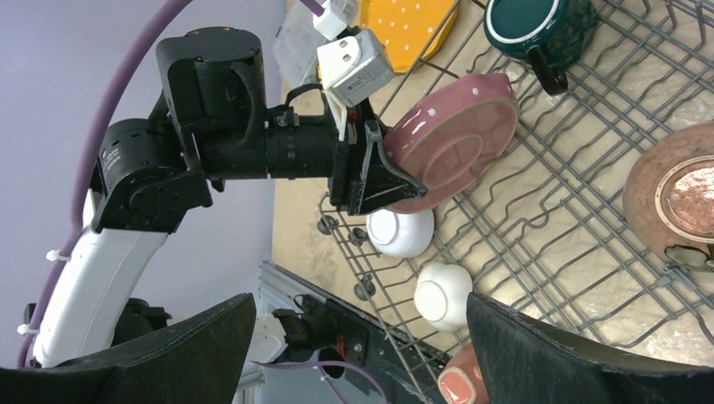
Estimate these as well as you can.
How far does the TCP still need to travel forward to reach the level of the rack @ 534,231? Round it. 22 centimetres or so.
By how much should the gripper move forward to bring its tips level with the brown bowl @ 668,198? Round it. Something like 13 centimetres.
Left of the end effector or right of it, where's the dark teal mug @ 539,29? Right, that's it.
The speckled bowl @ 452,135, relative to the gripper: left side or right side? Should be right.
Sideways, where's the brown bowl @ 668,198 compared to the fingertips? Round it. About 24 centimetres right.
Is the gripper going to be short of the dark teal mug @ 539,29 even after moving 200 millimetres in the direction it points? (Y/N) Y
